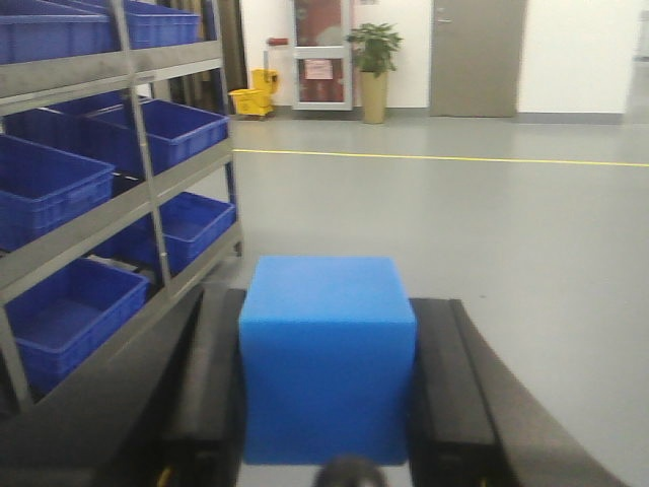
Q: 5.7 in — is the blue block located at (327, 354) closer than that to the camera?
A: yes
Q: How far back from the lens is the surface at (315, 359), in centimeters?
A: 9.4 cm
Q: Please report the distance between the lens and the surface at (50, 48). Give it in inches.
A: 46.7 in
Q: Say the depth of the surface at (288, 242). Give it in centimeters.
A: 250.5 cm
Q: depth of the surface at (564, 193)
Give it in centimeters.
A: 302.5 cm
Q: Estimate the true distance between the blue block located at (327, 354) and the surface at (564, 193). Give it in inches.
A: 129.8 in
